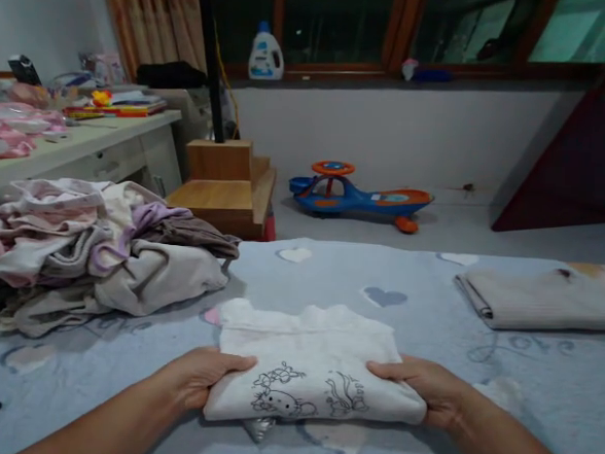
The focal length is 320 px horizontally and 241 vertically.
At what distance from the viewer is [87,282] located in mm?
440

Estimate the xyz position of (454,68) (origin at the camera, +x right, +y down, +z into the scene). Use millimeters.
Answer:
(801, -1123, 2100)

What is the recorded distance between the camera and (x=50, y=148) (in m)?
0.609

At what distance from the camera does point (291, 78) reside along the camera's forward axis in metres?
1.999

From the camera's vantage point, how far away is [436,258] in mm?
676

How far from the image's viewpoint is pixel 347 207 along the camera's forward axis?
2.022m

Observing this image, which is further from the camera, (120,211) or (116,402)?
(120,211)

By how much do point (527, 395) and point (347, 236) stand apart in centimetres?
165.9

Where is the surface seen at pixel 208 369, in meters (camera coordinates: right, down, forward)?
(-0.097, 0.196, 0.296)

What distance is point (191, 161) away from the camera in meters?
0.971

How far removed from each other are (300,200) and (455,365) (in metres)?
1.777

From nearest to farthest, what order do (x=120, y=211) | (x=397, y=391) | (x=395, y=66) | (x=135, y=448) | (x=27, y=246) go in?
(x=135, y=448), (x=397, y=391), (x=27, y=246), (x=120, y=211), (x=395, y=66)

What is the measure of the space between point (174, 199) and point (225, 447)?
2.450 ft

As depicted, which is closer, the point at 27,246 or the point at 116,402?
the point at 116,402

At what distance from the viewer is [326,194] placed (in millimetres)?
2229

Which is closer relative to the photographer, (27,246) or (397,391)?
(397,391)

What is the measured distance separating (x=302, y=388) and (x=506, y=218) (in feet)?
7.028

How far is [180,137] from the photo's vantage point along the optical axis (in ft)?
4.539

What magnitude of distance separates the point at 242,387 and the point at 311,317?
0.174 metres

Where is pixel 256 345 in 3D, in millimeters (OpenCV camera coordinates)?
(-57, 196, 371)

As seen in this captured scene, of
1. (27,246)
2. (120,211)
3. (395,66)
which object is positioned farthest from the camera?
(395,66)

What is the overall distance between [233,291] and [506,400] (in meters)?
0.426

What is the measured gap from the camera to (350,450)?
0.295 metres
